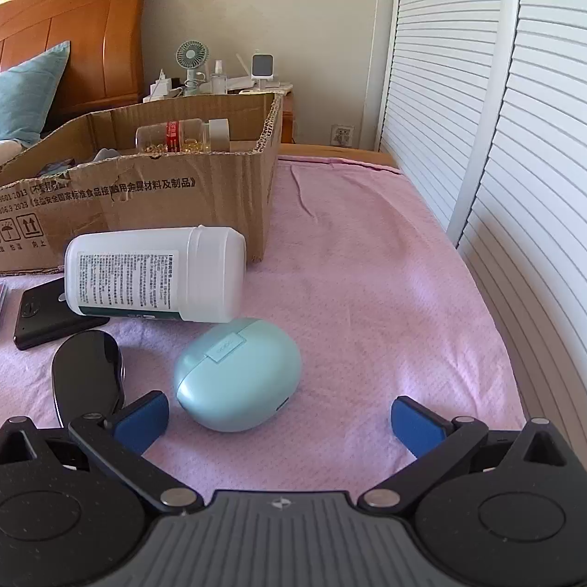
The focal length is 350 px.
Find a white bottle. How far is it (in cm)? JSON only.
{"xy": [162, 272], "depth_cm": 14.3}
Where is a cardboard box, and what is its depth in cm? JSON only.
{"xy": [18, 220], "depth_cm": 18.3}
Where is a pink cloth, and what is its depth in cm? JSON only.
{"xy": [360, 274], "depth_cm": 22.0}
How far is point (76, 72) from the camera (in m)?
0.79
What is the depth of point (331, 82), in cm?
103.9
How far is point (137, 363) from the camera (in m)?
0.17
